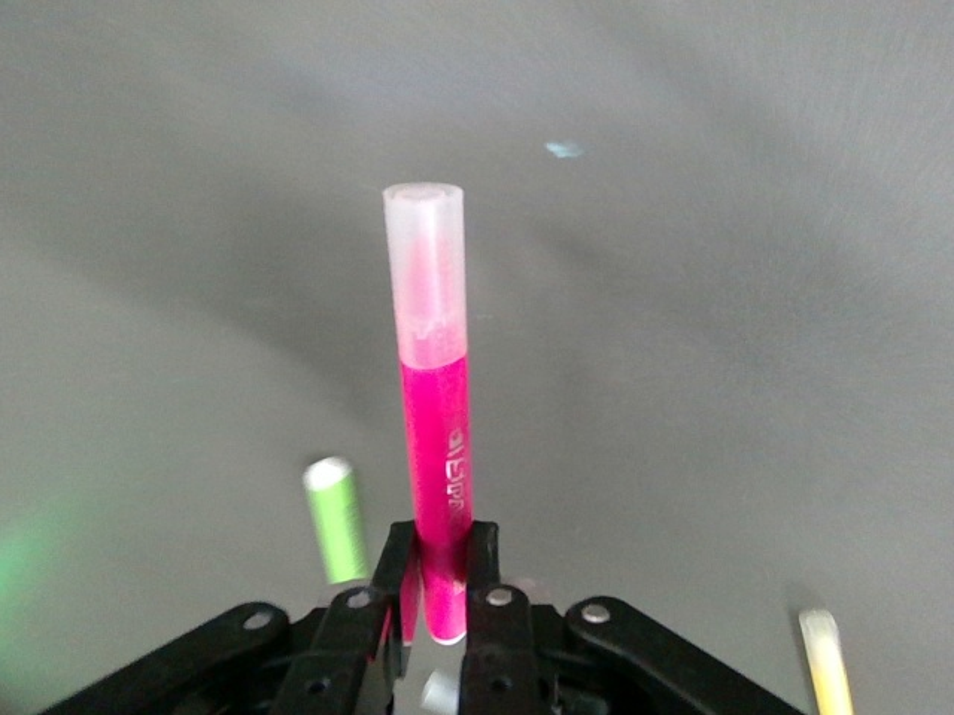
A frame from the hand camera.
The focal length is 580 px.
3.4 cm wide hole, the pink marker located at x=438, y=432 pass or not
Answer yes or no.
Yes
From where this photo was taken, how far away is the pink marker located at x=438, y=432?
Relative to the camera, the pink marker located at x=438, y=432 sits at a depth of 12.9 cm.
